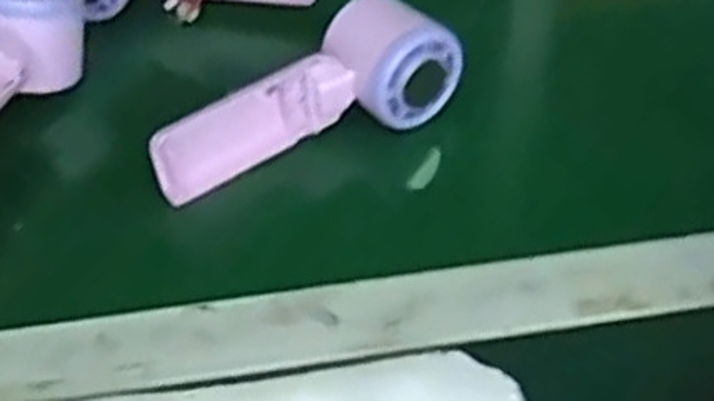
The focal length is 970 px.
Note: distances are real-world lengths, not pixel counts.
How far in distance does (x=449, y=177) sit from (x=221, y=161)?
45.8cm

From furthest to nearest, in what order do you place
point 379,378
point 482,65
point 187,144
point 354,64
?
point 482,65 → point 354,64 → point 187,144 → point 379,378

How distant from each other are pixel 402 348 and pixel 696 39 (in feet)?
1.76

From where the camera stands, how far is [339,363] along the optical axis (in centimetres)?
40.3

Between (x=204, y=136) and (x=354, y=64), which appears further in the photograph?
(x=354, y=64)

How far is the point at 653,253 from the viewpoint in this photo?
44.5cm

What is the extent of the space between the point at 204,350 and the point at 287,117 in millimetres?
141

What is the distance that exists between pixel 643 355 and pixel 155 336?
207 mm

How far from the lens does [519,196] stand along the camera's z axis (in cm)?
91.3

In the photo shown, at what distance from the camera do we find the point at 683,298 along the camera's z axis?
0.43 m

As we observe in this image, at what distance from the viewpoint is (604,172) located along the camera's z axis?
2.921 ft

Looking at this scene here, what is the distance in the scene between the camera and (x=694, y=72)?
842mm

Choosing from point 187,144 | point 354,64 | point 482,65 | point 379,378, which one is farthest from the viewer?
point 482,65

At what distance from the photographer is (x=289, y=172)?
53.1 centimetres

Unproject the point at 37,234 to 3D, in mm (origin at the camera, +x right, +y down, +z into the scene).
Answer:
(-182, 19, 544)

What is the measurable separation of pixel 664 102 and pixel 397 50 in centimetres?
44.8

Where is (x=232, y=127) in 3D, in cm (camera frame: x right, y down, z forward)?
(-6.2, -3.6, 48.0)

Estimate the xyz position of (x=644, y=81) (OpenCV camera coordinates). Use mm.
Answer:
(250, -104, 855)

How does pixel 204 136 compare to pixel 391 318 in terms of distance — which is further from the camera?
pixel 204 136

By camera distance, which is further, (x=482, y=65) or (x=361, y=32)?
(x=482, y=65)

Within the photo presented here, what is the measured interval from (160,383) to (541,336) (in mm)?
163

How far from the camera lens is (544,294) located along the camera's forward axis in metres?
0.43

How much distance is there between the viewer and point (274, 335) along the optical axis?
0.42 metres
